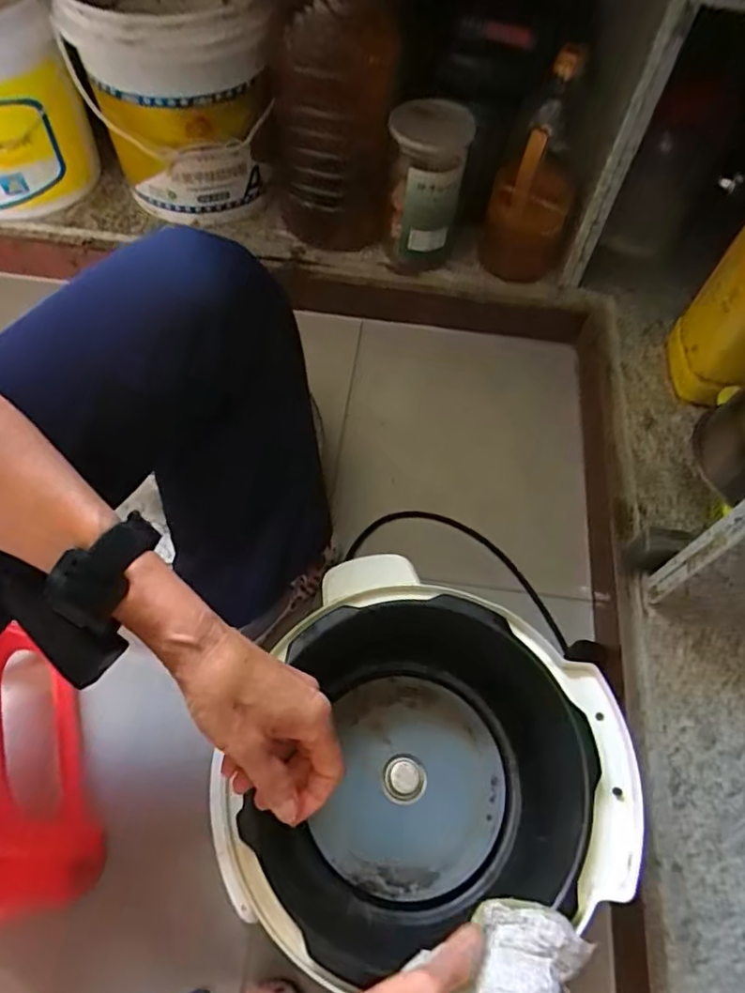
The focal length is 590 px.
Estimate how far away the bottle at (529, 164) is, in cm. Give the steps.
Edge pixels: (573, 43), (511, 282)
True size ≈ 31.1 cm
Size in pixels = √((573 − 511)² + (282 − 43)²) = 247 px
Depth = focal length × true size ÷ size in pixels = 590 × 31.1 ÷ 247 = 74.3 cm
